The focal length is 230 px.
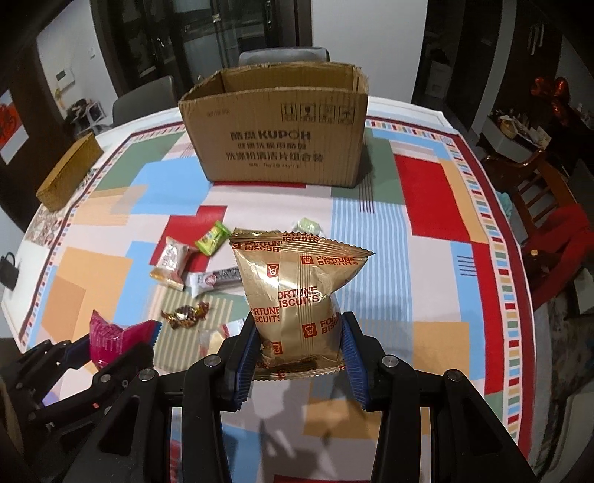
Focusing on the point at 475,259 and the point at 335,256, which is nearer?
the point at 335,256

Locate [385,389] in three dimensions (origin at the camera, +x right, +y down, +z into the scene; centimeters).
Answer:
(2.9, 4.6, 6.5)

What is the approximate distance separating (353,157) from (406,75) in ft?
3.939

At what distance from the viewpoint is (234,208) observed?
308mm

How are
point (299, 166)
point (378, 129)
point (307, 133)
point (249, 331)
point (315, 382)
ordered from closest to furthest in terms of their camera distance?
point (249, 331) → point (315, 382) → point (307, 133) → point (299, 166) → point (378, 129)

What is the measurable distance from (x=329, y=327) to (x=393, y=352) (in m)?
0.153

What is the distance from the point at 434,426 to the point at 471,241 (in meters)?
0.302

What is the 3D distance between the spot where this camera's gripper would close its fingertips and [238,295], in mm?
135

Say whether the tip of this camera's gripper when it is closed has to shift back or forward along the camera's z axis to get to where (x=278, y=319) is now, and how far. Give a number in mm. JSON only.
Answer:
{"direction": "back", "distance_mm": 36}

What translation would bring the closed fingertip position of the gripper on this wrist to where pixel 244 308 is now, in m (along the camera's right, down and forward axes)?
(-0.061, 0.020, 0.108)

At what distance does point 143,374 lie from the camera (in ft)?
0.201

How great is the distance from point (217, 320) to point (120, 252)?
21.6cm

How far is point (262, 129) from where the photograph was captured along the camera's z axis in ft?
0.798

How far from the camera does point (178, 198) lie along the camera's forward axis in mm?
329

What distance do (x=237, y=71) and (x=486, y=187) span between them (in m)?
0.498

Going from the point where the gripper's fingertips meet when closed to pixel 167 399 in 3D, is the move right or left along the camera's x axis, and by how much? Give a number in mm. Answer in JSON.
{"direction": "left", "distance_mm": 49}

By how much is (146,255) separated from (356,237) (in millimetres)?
291

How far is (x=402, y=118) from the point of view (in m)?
0.450

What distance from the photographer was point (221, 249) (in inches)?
10.84

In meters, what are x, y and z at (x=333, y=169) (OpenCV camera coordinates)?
(0.045, -0.115, 0.289)

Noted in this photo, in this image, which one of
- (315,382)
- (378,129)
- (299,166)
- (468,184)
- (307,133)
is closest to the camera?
(315,382)

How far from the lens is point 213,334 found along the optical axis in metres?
0.216

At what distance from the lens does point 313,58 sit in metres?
0.609

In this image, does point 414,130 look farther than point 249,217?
Yes

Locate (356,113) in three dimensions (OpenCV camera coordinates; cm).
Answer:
(6.1, -15.3, 20.8)

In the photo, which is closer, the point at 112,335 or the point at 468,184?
the point at 112,335

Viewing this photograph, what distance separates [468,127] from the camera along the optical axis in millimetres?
1814
